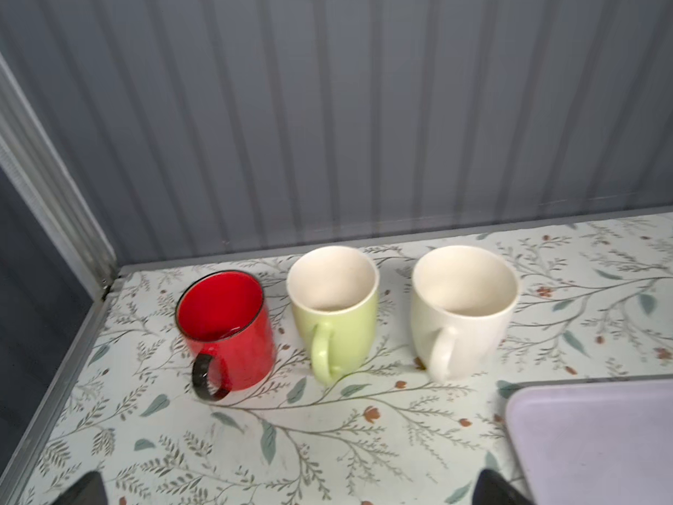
Input: Is it left or right that the red mug needs to move in order to be horizontally centred in the image?
Output: right
Input: Is the red mug narrow enough to grasp if the fingers open to 18cm?
Output: Yes.
